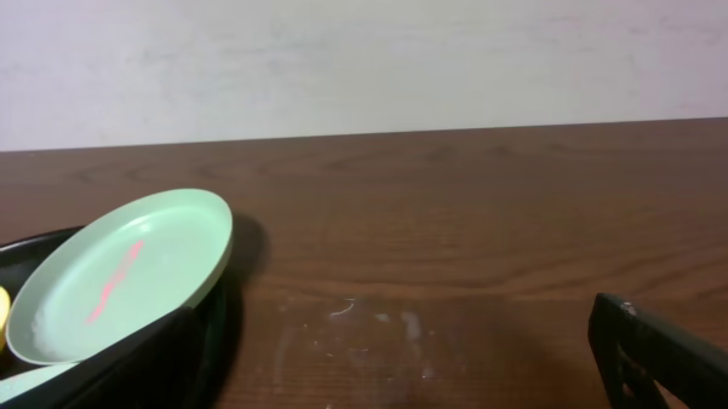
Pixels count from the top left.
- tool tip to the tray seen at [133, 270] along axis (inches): 8.7
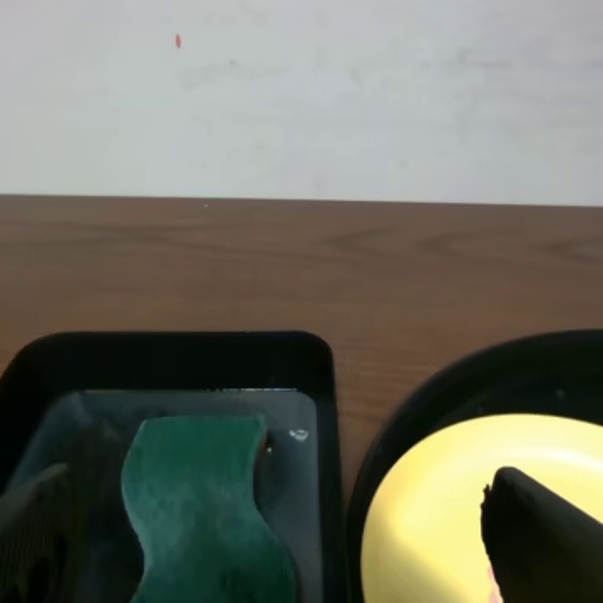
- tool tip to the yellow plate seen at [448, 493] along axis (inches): 5.0
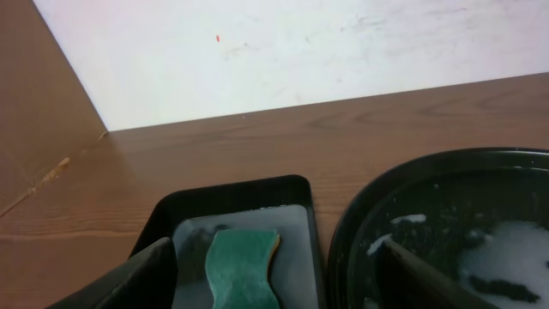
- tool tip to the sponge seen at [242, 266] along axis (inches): 4.4
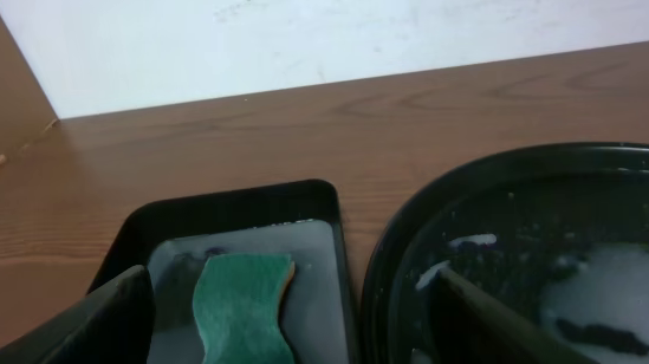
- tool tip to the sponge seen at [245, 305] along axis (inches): 4.4
